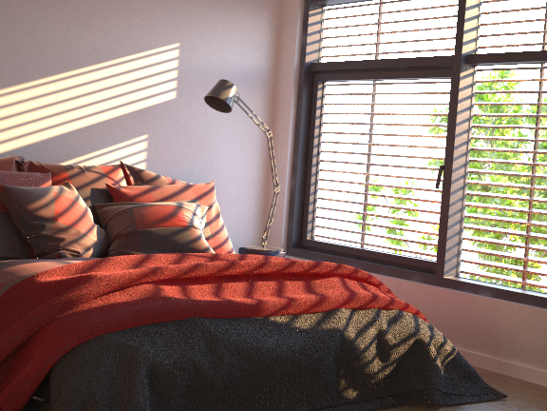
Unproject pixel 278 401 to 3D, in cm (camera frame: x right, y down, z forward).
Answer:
(2, 84, 360)

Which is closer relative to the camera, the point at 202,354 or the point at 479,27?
the point at 202,354

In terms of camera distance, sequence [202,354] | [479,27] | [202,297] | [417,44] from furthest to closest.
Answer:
[417,44]
[479,27]
[202,297]
[202,354]

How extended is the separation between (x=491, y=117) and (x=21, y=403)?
3.21 meters

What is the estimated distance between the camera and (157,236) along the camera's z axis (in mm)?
4661

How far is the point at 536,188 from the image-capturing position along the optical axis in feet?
15.7

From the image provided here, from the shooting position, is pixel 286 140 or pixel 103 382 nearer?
pixel 103 382

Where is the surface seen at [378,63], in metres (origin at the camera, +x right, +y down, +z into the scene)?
(0.72, -0.97, 5.72)

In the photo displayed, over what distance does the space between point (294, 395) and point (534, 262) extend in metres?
1.89

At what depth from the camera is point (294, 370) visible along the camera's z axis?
360 centimetres

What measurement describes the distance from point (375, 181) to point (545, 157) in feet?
4.50

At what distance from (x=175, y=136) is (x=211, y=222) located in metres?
0.93

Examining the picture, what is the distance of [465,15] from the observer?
5.07m

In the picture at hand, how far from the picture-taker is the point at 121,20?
556 cm

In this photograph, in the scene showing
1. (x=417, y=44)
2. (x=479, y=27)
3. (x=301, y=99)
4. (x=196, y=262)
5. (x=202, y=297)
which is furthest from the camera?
(x=301, y=99)

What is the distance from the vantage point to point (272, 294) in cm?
385

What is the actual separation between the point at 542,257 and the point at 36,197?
9.24 feet

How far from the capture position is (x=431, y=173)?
5411 mm

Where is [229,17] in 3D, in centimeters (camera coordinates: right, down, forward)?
(-31, -135, 608)

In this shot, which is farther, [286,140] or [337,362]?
[286,140]

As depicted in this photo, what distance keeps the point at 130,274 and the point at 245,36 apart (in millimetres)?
3128

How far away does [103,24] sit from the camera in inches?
216

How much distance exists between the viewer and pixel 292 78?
20.5 ft
